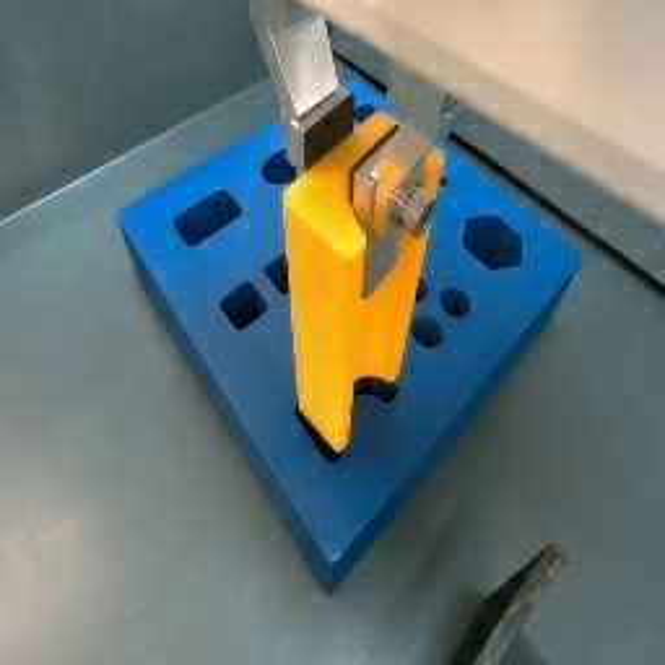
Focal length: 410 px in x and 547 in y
Estimate how far from the lens the spot at (27, 271) is. Use mm. Leave out the unit.
=> 318
camera to the spot at (455, 448) distance pls
Use mm. Leave out the unit.
=> 256
What distance separates the spot at (141, 450) from the camera? Use mm. Leave out the unit.
=> 250
What's the distance from my viewpoint to the spot at (235, 588)? Use mm. Leave out the unit.
=> 215
How much distance separates the camera from the spot at (435, 427)? Use mm. Leave out the unit.
=> 207
What's the length of the vector from the spot at (510, 536) to the spot at (455, 448)? Use mm. Leave out the unit.
=> 48
Find the distance between the spot at (27, 271) and the spot at (435, 427). Use mm. Leave out the unit.
=> 321
